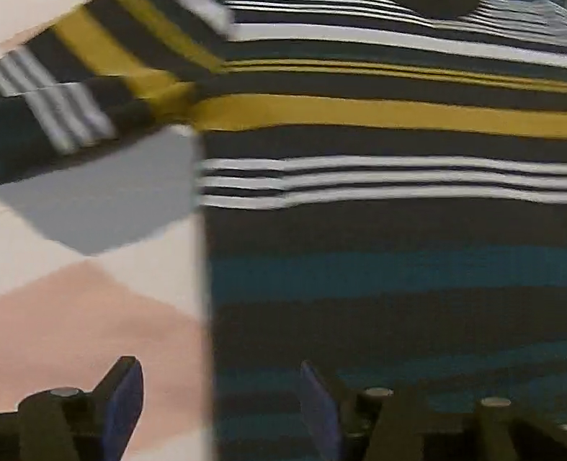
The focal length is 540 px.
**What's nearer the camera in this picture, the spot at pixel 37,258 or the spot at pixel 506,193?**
That's the spot at pixel 37,258.

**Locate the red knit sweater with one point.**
I can't spot any red knit sweater.

